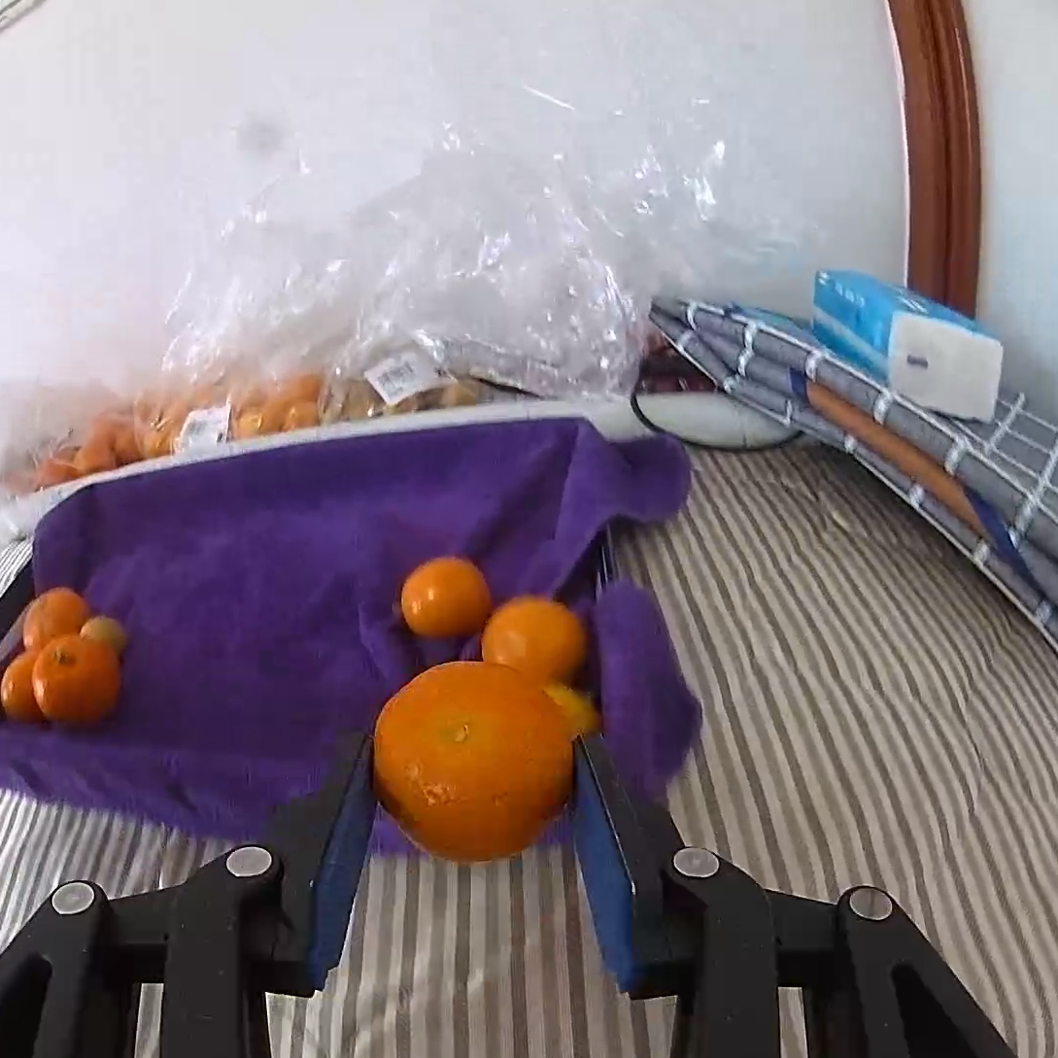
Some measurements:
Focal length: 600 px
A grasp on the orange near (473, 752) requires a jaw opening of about 1.5 in.
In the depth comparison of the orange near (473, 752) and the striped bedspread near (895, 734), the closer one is the orange.
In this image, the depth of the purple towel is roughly 11.1 in.
